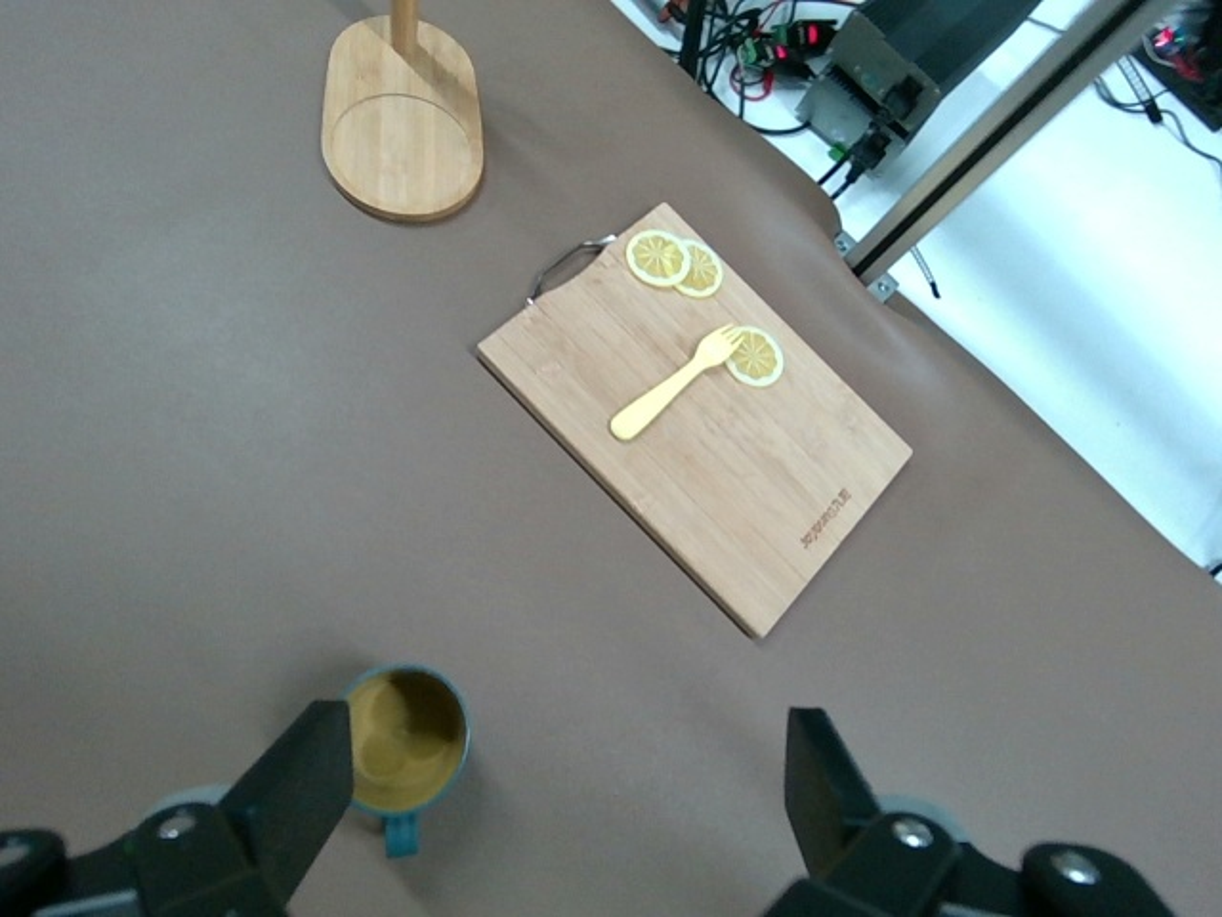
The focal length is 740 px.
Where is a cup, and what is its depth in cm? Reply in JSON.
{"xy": [405, 744], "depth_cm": 47.0}
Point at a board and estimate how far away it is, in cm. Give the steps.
Position in the image: (764, 478)
Edge pixels: (554, 266), (838, 550)
Span in the image = √((838 − 554)² + (550 − 266)²) = 402 px
Physical span ≈ 34.9 cm
Distance from the camera = focal length × physical span ÷ span in the image = 740 × 34.9 ÷ 402 = 64.2 cm
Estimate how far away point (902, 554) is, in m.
0.661
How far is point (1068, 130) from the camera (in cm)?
93.0
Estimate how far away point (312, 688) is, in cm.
50.7
